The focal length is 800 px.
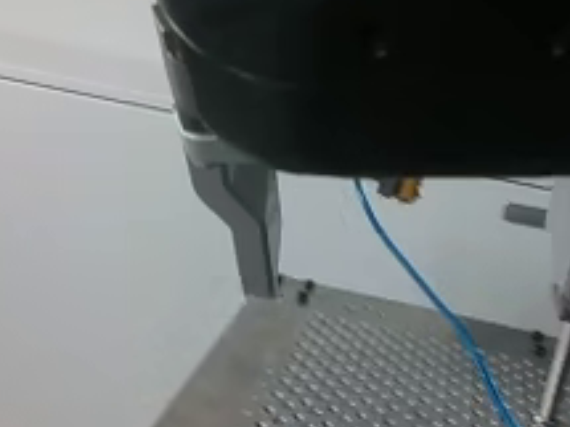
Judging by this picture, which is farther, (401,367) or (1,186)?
(1,186)

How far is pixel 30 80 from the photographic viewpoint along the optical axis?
1.264 m

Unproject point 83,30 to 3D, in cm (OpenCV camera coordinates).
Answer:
(-35.9, -32.8, 150.3)

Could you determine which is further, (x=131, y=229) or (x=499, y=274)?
(x=131, y=229)

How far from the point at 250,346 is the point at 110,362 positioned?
82.7cm

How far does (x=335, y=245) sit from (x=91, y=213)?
0.394 m

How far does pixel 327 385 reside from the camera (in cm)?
57.8

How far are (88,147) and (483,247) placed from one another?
61.9cm

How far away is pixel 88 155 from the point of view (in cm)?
127.6

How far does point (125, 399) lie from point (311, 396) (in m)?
0.912

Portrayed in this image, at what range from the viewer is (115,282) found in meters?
1.336

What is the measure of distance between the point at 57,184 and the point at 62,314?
0.227 metres

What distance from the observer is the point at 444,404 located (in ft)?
1.881

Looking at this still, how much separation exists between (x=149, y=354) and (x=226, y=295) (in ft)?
0.598

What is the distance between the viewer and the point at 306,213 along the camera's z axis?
1211mm

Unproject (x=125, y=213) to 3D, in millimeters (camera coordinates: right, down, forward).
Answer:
(-248, 1, 1292)

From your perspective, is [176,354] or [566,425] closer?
[566,425]

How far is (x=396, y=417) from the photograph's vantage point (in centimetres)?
55.0

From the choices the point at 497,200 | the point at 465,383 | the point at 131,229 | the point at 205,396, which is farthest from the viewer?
the point at 131,229

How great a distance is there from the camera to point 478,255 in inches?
45.75

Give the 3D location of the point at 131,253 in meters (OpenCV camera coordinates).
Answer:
(-0.244, 0.064, 1.311)

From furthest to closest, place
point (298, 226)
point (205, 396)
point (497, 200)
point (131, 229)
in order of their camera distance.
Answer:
point (131, 229) → point (298, 226) → point (497, 200) → point (205, 396)

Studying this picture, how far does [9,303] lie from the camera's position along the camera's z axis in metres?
1.400
